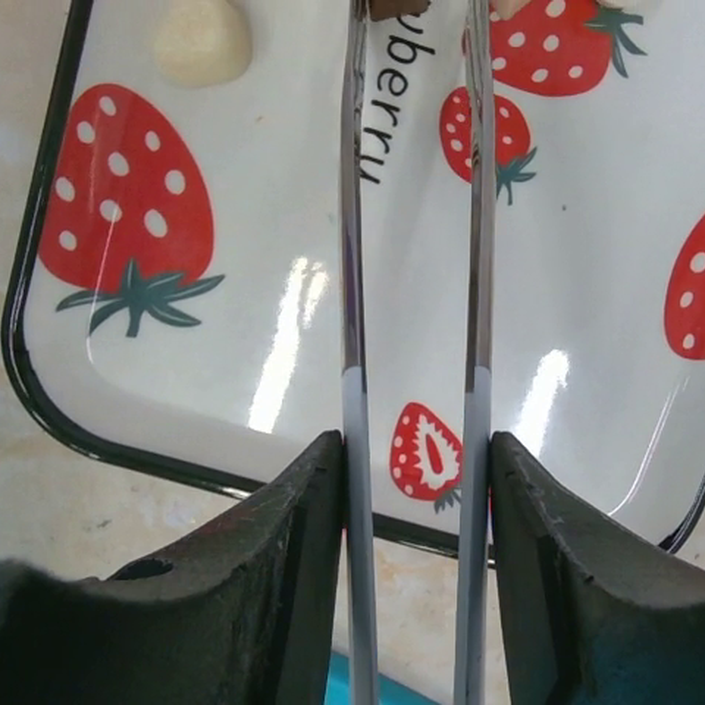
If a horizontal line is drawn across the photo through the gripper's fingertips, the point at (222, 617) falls below it.
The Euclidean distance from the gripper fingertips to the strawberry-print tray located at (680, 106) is 17 cm.
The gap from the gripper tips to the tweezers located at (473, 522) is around 2 cm.
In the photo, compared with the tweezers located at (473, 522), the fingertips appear higher.
